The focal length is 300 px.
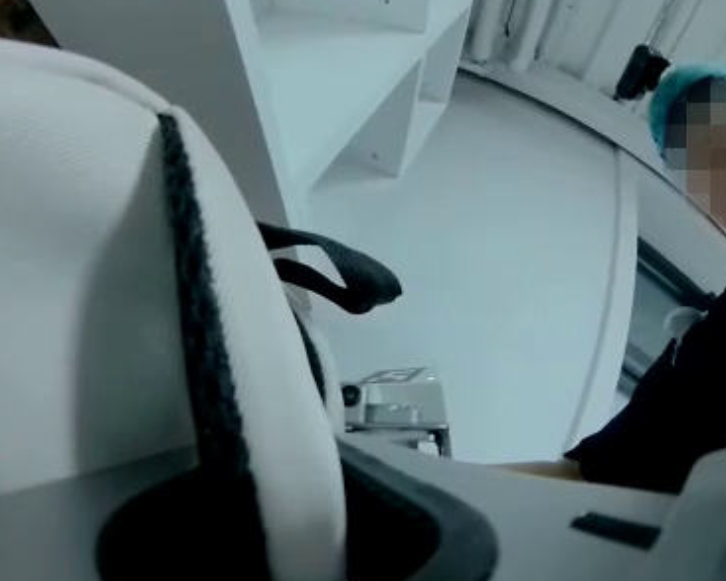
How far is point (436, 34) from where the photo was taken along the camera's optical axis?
36.0 cm

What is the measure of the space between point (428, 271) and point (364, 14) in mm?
651

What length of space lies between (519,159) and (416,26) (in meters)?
0.965

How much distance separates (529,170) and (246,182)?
1193 mm

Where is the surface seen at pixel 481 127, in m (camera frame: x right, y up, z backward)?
(0.512, 0.666, -1.154)

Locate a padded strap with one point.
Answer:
(258, 417)

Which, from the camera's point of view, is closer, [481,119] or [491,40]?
[491,40]

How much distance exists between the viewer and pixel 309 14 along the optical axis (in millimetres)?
339

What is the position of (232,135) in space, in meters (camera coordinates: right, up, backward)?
(-0.084, 0.106, -0.173)

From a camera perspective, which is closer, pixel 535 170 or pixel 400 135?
pixel 400 135

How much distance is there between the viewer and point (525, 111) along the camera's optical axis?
1.237 meters

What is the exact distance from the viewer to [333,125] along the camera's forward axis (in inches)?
9.91

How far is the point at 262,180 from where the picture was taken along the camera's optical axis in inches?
8.23

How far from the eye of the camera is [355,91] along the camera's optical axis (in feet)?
0.895

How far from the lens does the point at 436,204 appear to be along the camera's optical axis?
0.965m

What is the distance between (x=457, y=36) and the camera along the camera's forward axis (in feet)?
1.734

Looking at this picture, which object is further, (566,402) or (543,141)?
(543,141)

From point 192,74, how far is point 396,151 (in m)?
0.444
